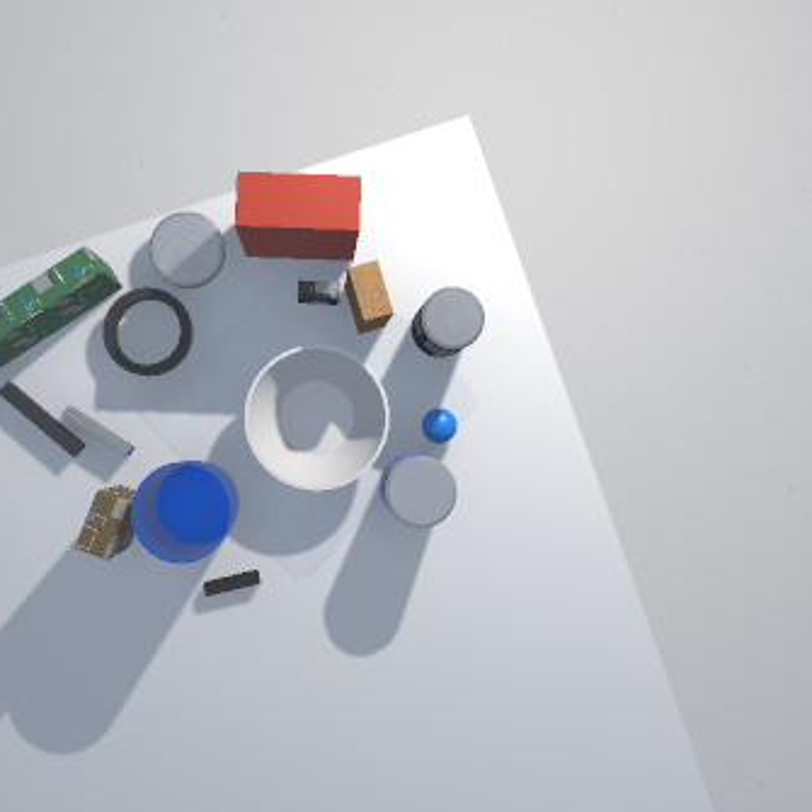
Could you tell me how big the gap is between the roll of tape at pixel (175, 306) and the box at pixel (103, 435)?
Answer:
68 millimetres
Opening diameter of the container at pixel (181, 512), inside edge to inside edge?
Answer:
95 millimetres
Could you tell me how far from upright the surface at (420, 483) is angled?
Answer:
90°
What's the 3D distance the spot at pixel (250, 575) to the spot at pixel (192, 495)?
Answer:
110 millimetres
